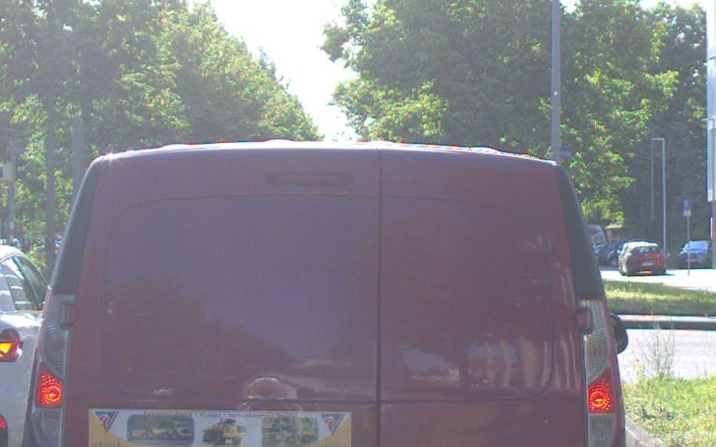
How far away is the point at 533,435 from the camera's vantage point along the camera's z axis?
7493 millimetres

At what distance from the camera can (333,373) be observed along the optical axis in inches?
293

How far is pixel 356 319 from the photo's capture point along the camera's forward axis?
7500 mm

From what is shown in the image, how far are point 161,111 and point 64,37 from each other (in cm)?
857

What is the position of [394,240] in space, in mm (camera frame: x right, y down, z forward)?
(100, 46, 7534)

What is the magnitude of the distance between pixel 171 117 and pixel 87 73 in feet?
29.5

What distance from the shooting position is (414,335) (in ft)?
24.6

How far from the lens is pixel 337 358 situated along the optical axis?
295 inches

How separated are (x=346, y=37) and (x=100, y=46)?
6376mm

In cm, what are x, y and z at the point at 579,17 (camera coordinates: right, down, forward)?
(522, -482, 6591)

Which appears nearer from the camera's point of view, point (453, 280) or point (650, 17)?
point (453, 280)

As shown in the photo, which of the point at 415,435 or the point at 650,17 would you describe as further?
the point at 650,17

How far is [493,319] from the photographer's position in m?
7.51

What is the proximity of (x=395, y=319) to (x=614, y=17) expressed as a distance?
5914 centimetres

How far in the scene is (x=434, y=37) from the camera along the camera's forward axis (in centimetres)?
6635

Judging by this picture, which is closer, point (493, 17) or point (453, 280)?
point (453, 280)

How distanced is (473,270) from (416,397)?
372 mm

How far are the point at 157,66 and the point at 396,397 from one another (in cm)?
6169

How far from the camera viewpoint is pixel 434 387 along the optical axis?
7500 mm

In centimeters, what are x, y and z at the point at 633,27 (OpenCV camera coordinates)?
(657, -465, 6663)

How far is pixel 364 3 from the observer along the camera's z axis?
229 ft
